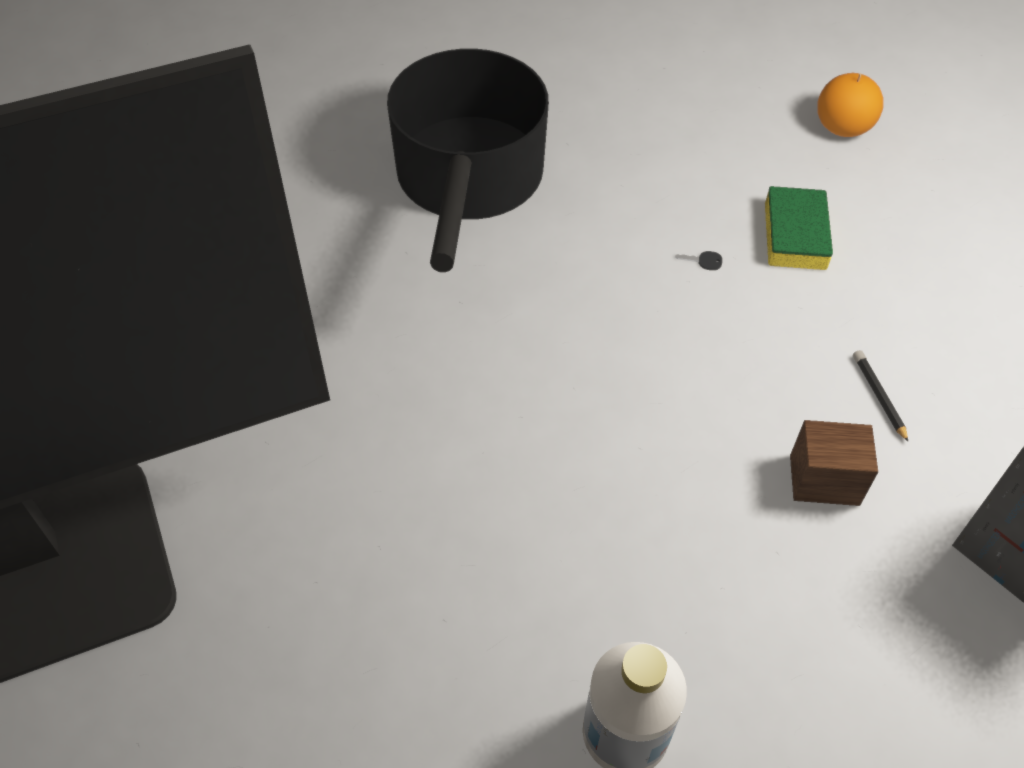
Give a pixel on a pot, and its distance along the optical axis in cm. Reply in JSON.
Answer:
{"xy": [467, 120], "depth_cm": 125.8}

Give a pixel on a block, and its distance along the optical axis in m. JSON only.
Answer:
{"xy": [833, 462], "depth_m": 0.924}

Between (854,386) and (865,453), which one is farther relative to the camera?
(854,386)

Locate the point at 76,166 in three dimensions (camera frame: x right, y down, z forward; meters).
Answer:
(-0.250, -0.125, 0.623)

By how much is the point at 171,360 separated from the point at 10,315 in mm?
120

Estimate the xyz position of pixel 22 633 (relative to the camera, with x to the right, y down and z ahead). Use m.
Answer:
(-0.396, 0.202, 0.879)

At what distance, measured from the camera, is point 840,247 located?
3.777ft

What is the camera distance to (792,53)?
4.403ft

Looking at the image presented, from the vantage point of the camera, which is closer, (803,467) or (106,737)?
(106,737)

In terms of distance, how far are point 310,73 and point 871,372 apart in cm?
74.2

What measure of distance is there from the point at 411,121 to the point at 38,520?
595 millimetres

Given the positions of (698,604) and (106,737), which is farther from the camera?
(698,604)

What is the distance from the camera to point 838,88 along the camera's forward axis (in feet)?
3.969

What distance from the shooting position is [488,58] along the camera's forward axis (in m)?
1.195

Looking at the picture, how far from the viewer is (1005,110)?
4.209ft

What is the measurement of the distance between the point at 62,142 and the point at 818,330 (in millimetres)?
738

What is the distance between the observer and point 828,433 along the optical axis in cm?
94.1

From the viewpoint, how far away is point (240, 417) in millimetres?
859

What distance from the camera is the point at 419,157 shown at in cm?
111.6
